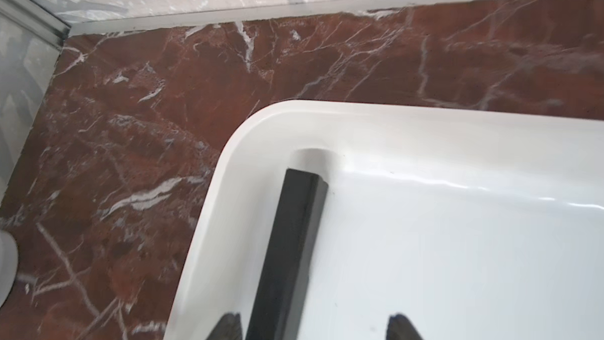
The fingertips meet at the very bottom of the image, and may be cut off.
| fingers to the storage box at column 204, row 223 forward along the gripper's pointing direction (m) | 0.113 |
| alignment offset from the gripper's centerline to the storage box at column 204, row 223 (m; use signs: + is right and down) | [-0.071, 0.060] |
